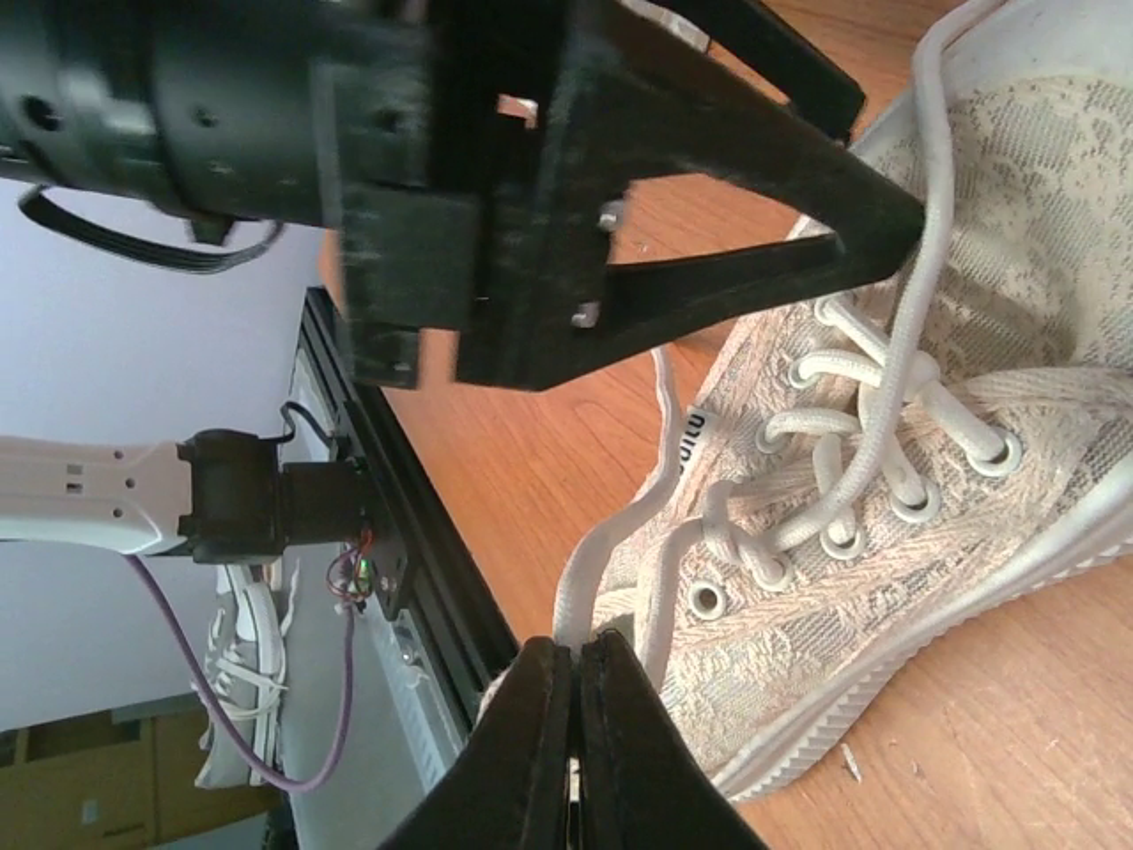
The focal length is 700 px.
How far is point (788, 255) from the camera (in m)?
0.129
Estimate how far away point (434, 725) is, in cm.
43.8
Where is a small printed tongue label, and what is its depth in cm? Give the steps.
Location: (698, 425)
Edge pixels: (684, 471), (704, 412)
Apparent size = sqrt((704 - 684)**2 + (471 - 412)**2) = 62 px
Real size ~ 1.5 cm
Depth = focal length * real size / apparent size = 700 * 1.5 / 62 = 16.9 cm
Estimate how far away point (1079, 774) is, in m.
0.151
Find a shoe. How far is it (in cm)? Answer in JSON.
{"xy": [769, 597], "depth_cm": 14.6}
